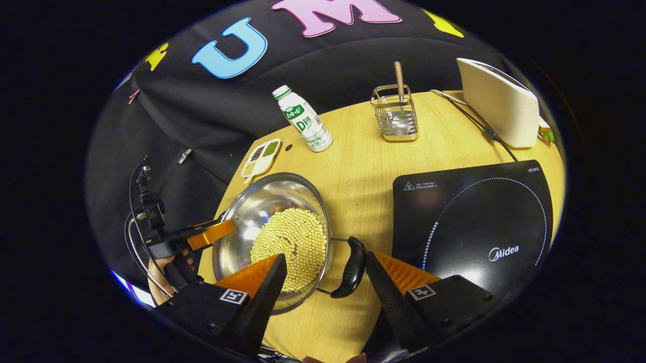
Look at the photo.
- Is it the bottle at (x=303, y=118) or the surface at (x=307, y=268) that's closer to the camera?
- The surface at (x=307, y=268).
